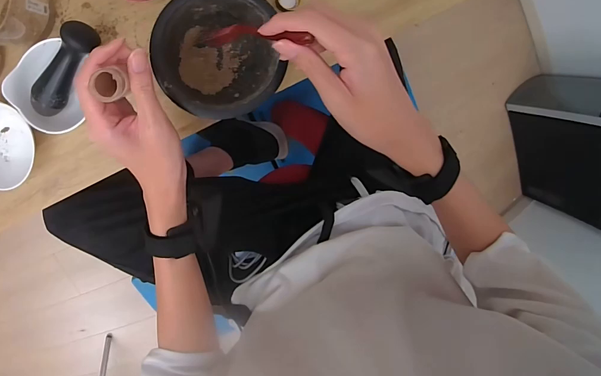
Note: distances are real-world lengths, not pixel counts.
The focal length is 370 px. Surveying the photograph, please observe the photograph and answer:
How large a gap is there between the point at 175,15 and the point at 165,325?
32.7cm

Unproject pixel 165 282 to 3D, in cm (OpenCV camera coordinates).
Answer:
(-13.1, 9.9, 34.4)

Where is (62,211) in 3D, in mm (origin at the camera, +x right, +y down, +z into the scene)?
(-410, 54, 543)

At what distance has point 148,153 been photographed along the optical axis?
276 mm

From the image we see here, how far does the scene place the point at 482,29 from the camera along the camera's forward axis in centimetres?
118.6

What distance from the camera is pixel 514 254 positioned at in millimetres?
306

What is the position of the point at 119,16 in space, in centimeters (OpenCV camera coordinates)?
(-21.0, -20.7, 36.3)

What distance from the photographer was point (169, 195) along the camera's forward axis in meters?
0.31

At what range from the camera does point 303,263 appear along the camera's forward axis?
43.7 centimetres

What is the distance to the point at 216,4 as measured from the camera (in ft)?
1.09

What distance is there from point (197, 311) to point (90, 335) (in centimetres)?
125.0

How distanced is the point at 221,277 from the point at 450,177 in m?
0.36

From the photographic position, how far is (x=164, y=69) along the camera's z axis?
31.7 centimetres

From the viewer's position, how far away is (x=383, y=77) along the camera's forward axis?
26.2cm

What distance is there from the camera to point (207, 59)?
0.37 meters
